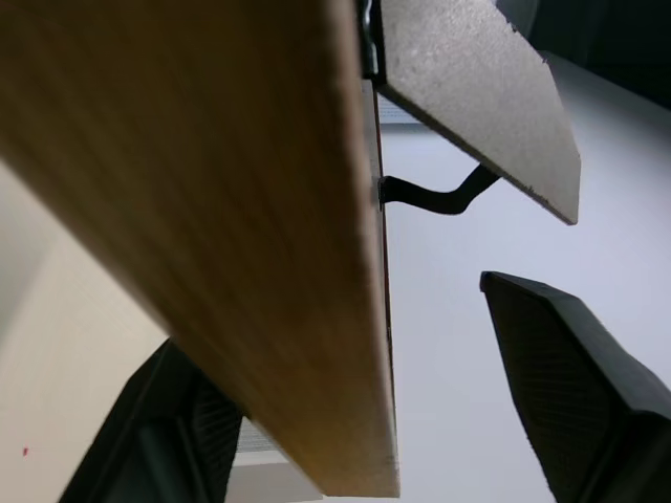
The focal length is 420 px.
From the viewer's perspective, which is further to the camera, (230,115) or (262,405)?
(262,405)

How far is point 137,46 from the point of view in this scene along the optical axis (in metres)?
0.035

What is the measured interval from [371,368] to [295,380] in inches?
0.48

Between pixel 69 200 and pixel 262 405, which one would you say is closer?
pixel 69 200

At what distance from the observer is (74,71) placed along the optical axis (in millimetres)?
36

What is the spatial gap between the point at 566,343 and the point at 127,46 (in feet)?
0.236

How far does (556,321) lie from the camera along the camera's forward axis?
70mm

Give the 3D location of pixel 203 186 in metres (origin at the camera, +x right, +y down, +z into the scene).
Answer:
(-0.013, -0.007, 0.044)

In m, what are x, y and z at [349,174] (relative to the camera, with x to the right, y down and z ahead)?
(0.002, -0.008, 0.044)

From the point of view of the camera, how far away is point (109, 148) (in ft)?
0.135

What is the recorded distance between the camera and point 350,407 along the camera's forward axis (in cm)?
7.2

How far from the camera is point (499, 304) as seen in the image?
0.305 ft

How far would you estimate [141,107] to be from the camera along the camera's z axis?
0.038m

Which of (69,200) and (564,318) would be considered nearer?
(69,200)

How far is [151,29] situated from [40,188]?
0.88 inches

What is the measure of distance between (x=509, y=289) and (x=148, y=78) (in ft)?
0.260

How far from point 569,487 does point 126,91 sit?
8.3 cm

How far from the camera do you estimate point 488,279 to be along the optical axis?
0.325ft

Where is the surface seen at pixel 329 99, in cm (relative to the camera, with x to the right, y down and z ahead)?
(0.0, -1.4, 3.9)

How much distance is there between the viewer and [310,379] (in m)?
0.065
